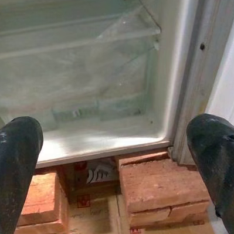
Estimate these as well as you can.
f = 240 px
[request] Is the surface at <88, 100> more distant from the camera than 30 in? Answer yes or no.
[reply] no
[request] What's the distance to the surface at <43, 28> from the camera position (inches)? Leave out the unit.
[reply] 21.2
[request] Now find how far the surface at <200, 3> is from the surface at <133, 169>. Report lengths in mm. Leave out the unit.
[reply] 377
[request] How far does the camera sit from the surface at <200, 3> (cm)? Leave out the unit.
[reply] 32.0
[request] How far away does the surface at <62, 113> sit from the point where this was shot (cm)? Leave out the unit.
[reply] 56.9
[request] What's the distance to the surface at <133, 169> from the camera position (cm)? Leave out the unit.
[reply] 56.8
